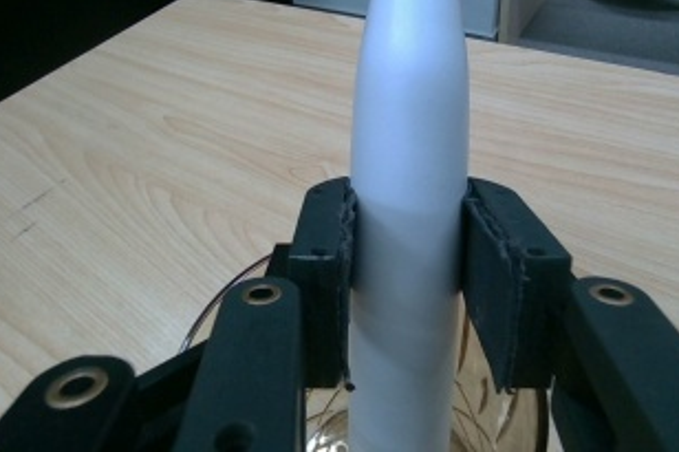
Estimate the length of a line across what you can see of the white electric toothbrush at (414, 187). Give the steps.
True size ≈ 2.2 cm
Edges: (353, 185), (463, 189)
Apparent size = √((463 - 353)² + (189 - 185)²) = 110 px
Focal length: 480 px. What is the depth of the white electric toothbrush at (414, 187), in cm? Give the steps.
Distance = focal length · true size / apparent size = 480 · 2.2 / 110 = 9.6 cm
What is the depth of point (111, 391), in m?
0.056
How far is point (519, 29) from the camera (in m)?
1.449
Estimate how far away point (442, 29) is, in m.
0.090
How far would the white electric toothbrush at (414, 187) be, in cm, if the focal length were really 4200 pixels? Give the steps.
Distance = focal length · true size / apparent size = 4200 · 2.2 / 110 = 84.0 cm
